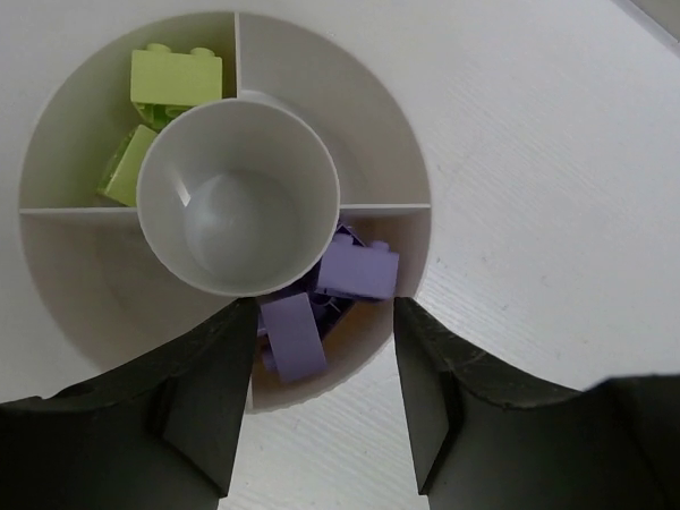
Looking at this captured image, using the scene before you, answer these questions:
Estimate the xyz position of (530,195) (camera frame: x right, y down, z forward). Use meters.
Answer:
(0.127, -0.039, 0.293)

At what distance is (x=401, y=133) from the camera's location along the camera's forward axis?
0.179 metres

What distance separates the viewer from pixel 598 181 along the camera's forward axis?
0.306 metres

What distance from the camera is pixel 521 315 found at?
28.8 cm

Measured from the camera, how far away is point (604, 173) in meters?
0.307

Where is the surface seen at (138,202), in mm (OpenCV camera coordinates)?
(-59, -15, 129)

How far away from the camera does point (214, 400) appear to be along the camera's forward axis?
104 millimetres

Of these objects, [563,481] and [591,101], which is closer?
[563,481]

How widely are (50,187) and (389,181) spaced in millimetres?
131

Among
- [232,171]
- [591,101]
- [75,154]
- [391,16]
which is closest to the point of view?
[75,154]

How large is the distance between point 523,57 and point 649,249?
0.163m

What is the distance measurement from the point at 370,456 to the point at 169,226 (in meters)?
0.190

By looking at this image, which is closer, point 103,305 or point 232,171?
point 103,305

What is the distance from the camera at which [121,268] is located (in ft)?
0.695

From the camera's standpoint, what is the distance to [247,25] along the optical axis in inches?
6.59

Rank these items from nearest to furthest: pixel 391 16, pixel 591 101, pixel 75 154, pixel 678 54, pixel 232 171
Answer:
pixel 75 154 < pixel 232 171 < pixel 391 16 < pixel 591 101 < pixel 678 54

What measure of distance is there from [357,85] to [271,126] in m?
0.049

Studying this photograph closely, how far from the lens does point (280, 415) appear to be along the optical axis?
0.251 meters

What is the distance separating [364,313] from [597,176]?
0.706 feet

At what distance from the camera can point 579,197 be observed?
0.302m

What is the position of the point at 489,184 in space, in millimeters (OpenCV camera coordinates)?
(96, -46, 287)

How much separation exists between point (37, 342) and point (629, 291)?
1.208 ft
